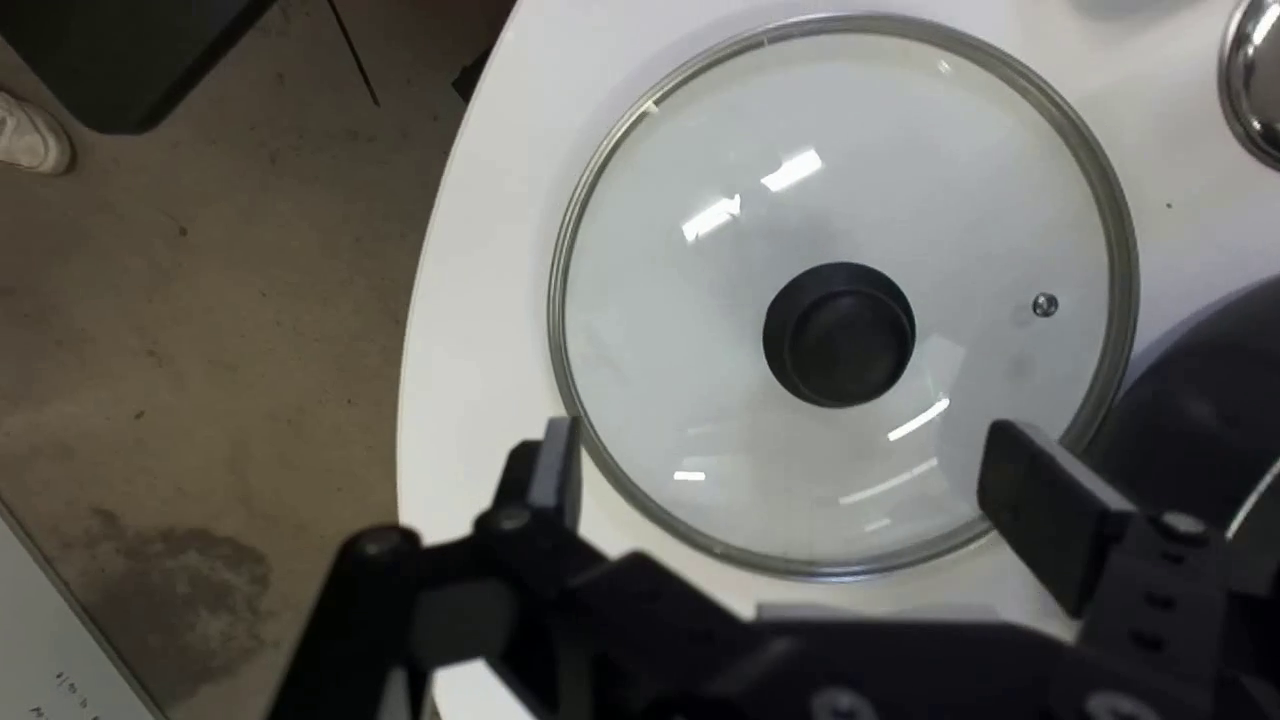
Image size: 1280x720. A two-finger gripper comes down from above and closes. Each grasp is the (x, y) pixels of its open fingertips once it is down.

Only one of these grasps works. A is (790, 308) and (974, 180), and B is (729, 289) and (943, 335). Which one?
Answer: B

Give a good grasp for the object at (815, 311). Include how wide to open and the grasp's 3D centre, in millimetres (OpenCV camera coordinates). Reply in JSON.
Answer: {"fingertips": [[746, 378], [920, 274]], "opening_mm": 80, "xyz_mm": [77, -14, 299]}

